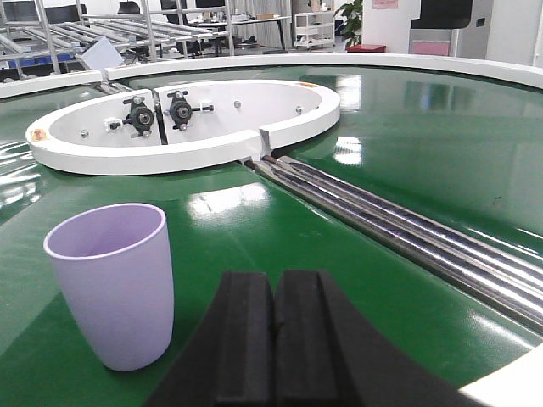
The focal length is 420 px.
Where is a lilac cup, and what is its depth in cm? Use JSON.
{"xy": [113, 282], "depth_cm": 26.8}
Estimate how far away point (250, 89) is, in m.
1.119
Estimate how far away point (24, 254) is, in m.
0.464
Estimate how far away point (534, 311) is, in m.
0.332
